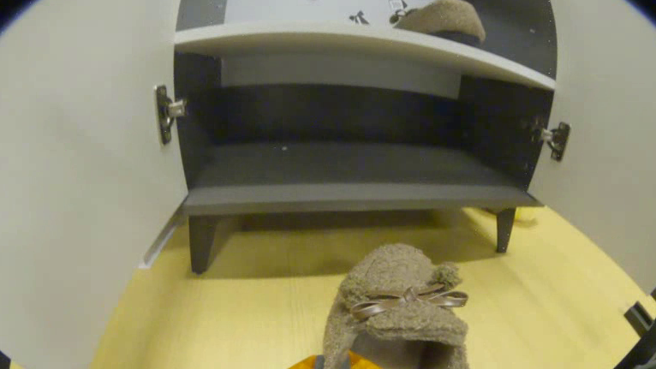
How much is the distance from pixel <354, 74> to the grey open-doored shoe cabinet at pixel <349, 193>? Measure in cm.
About 30.8 cm.

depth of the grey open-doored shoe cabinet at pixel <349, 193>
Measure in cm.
About 26.2 cm.

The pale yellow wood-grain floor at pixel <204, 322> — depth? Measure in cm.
About 22.9 cm.

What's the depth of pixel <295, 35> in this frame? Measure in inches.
About 9.3 in.

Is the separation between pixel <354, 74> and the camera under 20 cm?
No.

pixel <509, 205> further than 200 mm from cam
Yes.

